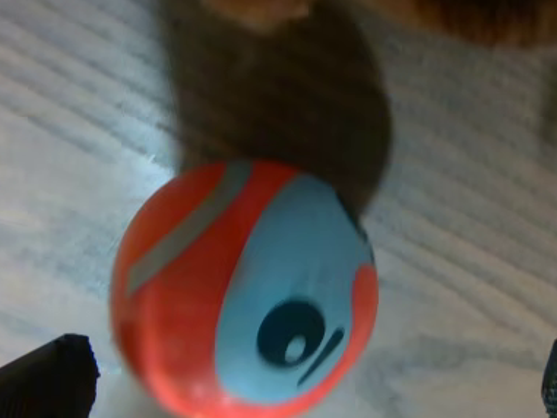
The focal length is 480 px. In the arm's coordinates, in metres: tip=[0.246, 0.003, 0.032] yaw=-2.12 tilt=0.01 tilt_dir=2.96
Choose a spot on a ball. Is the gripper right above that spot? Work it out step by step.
Ball: pixel (244, 282)
Going straight down, the gripper lands at: (306, 361)
Error right in the picture ≈ -0.011 m
Error up in the picture ≈ 0.024 m
Picture right, in the arm's axes = (cos(yaw), sin(yaw)) = (cos(-2.12), sin(-2.12)) = (-0.522, -0.853)
Picture up, in the arm's axes = (-sin(yaw), cos(yaw)) = (0.853, -0.522)
Move = error right × picture right + error up × picture up = -0.011 × (-0.522, -0.853) + 0.024 × (0.853, -0.522) = (0.026, -0.003) m
Goal = tip + move = (0.246, 0.003) + (0.026, -0.003) = (0.272, 0.000) m
Distance to move = √(0.026² + (-0.003)²) = 0.026 m
Lined up (within 0.02 m)? 0.026 ≥ 0.02, so no
